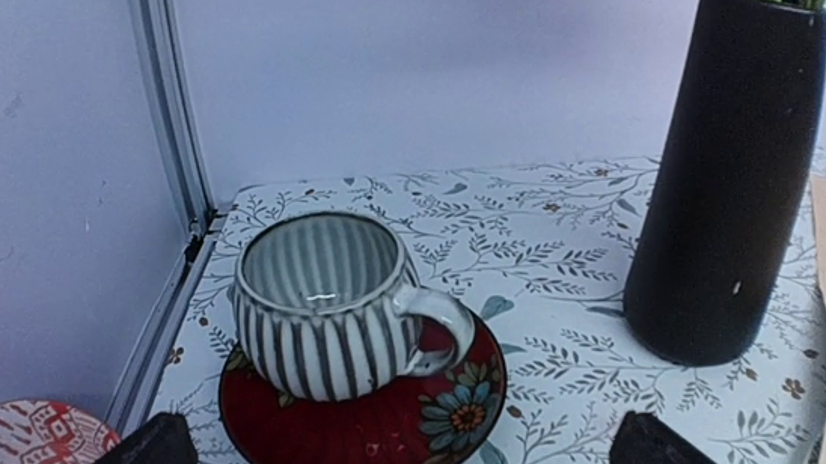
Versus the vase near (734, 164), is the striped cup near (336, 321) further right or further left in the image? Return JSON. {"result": "left"}
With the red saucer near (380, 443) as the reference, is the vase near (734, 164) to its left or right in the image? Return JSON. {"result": "right"}
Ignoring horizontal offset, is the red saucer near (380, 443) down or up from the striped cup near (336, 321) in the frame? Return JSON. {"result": "down"}
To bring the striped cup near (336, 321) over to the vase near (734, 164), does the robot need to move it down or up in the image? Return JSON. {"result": "up"}
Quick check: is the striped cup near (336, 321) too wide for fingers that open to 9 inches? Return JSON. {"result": false}
